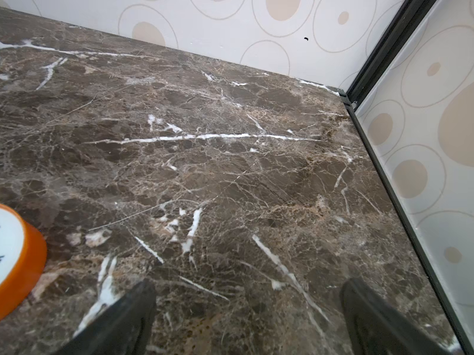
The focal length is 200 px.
Does the TCP fall short of the orange-rimmed spool at [19, 239] after 0.7 inches along its heading? -> Yes
How far is the orange-rimmed spool at [19, 239] laterally from where the fingertips are? -> Left 5.6 inches
